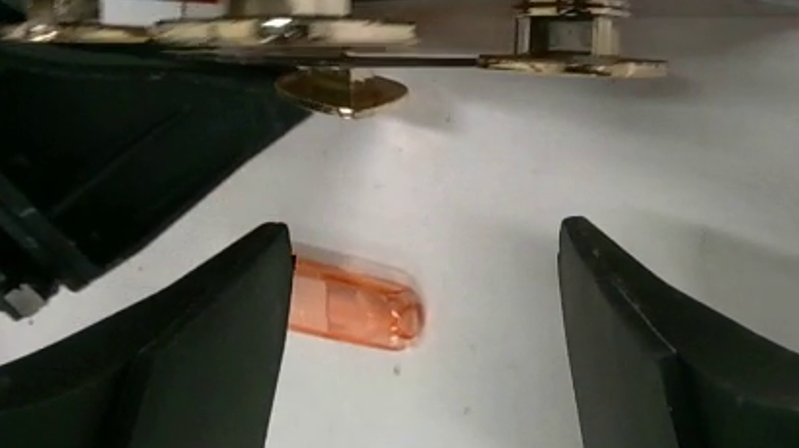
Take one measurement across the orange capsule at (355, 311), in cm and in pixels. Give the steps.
Real size: about 2.4 cm
Opposite edges: (349, 341), (363, 274)
Size in pixels = sqrt((363 - 349)^2 + (341 - 274)^2) = 68 px
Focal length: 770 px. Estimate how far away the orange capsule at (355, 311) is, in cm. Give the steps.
Depth = focal length * real size / size in pixels = 770 * 2.4 / 68 = 27.2 cm
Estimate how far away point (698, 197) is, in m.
0.185
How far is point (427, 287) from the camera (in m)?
0.252
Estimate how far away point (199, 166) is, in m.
0.226
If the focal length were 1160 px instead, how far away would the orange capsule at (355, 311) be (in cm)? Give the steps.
Depth = focal length * real size / size in pixels = 1160 * 2.4 / 68 = 40.9 cm
